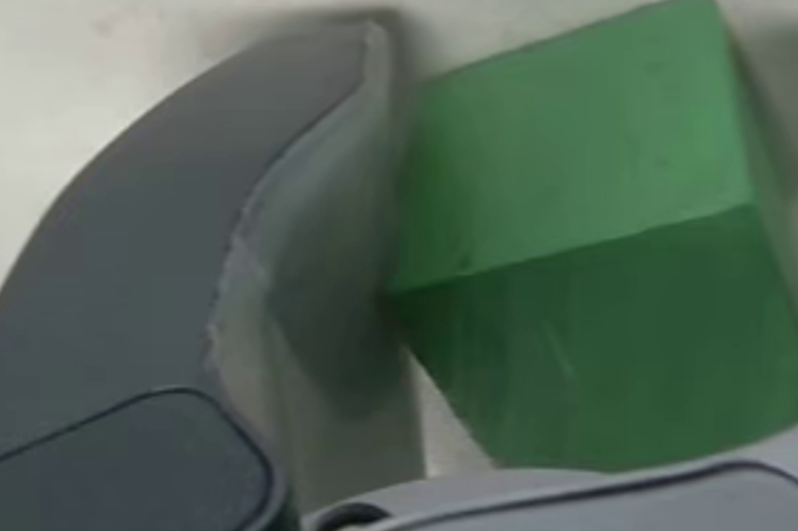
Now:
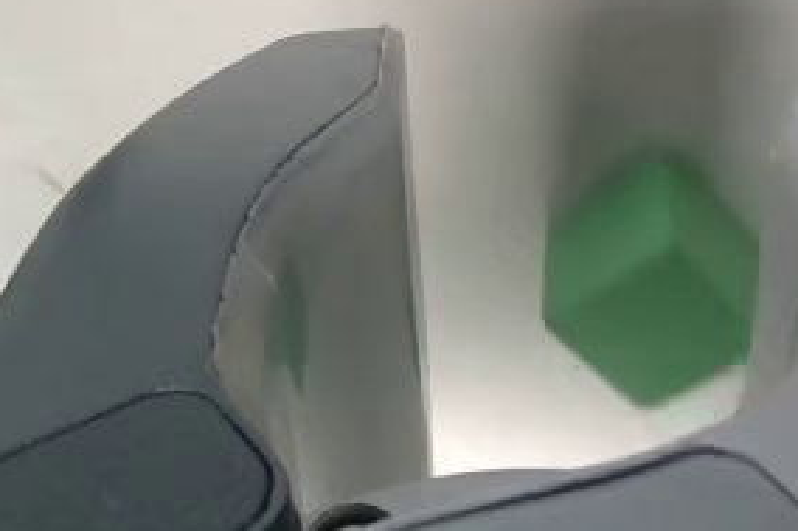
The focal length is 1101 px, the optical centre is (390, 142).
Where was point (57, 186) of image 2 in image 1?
out of view
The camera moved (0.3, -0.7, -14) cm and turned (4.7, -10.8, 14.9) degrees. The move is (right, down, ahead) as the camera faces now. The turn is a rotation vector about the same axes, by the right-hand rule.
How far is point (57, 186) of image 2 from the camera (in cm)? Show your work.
Match in image 1: out of view, so can't triangulate
Depth by eye ≈ 31.5 cm
